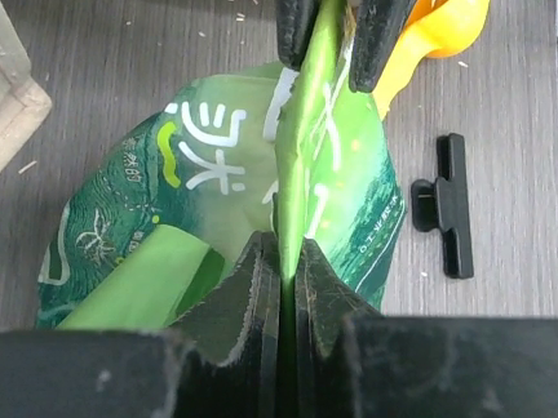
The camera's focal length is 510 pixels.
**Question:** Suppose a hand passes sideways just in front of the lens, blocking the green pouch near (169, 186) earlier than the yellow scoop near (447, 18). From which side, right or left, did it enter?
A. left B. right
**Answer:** A.

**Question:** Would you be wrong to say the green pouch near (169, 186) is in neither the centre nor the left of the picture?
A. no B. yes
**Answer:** B.

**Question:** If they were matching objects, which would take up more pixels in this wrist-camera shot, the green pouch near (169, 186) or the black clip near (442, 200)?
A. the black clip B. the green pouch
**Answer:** B.

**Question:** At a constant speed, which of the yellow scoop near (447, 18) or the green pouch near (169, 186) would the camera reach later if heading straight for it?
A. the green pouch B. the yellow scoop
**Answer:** B.

